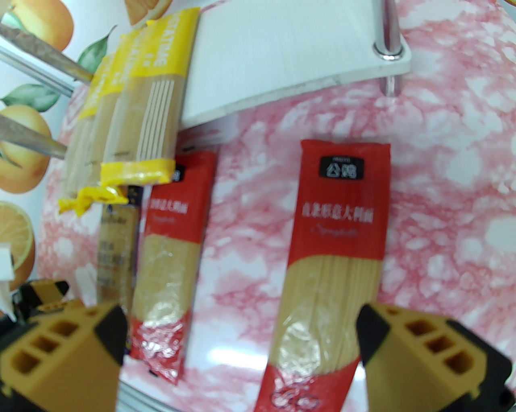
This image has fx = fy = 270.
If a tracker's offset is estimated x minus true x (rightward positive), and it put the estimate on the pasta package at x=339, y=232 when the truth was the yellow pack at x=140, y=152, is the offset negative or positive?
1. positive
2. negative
1
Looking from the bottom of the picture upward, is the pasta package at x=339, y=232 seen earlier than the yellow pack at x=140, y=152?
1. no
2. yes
2
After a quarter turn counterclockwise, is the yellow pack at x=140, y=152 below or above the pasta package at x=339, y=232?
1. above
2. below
2
